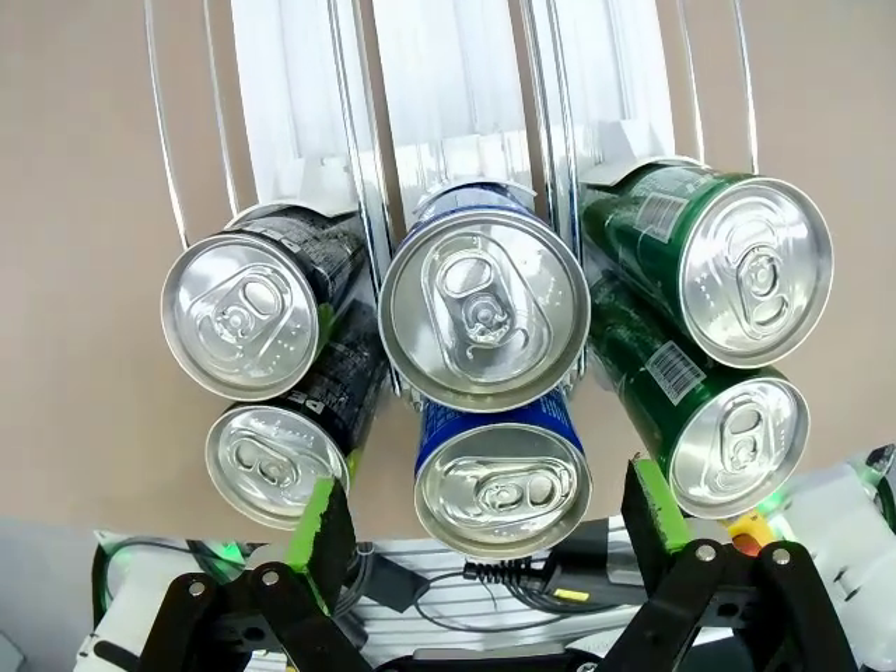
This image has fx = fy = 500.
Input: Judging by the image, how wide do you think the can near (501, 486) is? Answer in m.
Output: 0.050 m
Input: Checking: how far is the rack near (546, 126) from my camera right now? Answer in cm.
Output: 22.7 cm
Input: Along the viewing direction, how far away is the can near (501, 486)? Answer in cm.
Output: 14.2 cm
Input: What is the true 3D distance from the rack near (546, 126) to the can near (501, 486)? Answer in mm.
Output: 176 mm
